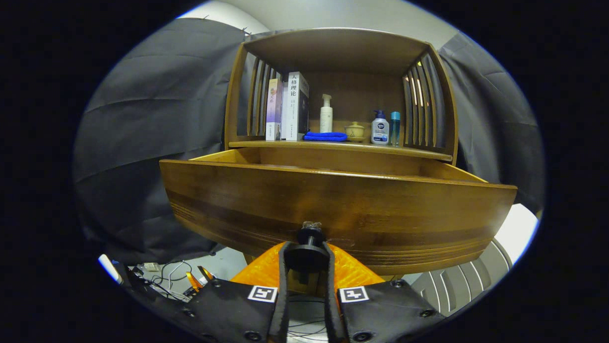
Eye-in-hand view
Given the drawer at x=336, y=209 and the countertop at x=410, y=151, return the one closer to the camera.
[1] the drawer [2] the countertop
1
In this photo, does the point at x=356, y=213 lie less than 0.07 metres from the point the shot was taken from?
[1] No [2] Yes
1
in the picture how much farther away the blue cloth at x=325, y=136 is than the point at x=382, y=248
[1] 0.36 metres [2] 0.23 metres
1
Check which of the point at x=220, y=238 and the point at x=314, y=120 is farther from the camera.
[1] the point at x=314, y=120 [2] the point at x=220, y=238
1
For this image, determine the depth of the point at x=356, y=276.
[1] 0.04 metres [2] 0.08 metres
2
